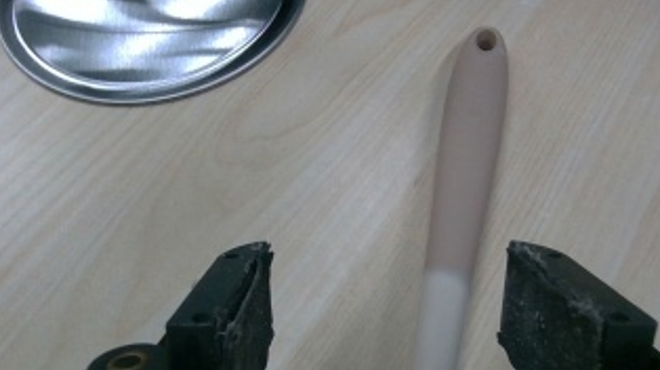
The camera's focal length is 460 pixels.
I'm wondering whether the beige handle seen at (480, 78) is less wide than 40 mm. Return JSON. Answer: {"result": true}
